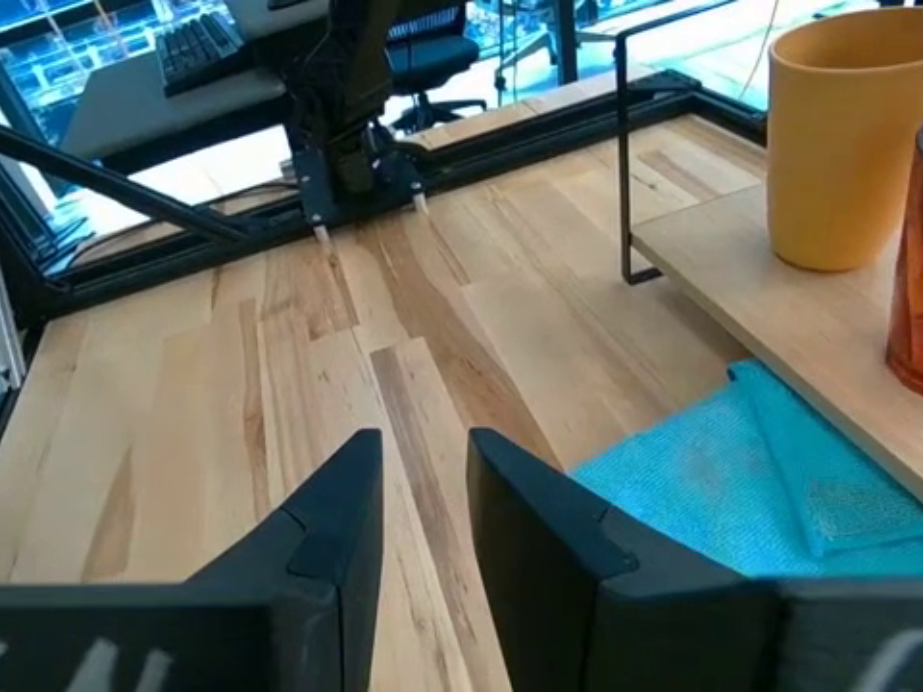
Question: What move do the gripper fingers need, in their own frame, to reach the teal cloth at pixel column 747, row 479 (centimeters)? Use signs: + is right and down and forward.
Answer: 17.6, 11.5, 17.3

Question: How do I get my jaws over to the mustard-tan tumbler at pixel column 848, row 133? Need all three directions. Use centimeters. Count right and down and forward as positive.
Answer: 22.5, -4.9, 23.1

